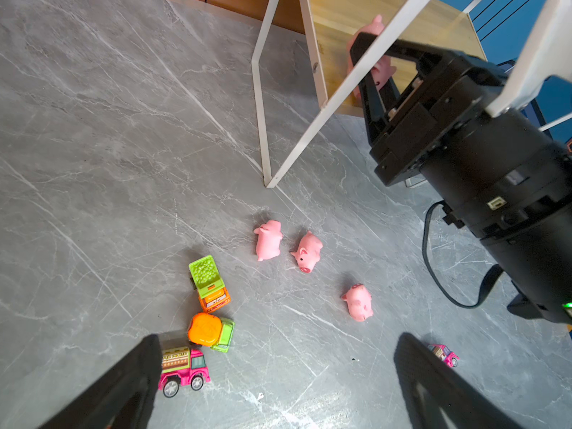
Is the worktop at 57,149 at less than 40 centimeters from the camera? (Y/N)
Y
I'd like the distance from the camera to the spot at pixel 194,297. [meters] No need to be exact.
0.26 meters
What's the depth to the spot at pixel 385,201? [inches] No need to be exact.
17 inches
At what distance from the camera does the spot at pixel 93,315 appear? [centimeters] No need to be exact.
23 centimeters
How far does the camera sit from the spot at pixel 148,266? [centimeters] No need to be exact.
25 centimeters
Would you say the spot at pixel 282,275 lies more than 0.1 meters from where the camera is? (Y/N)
Y
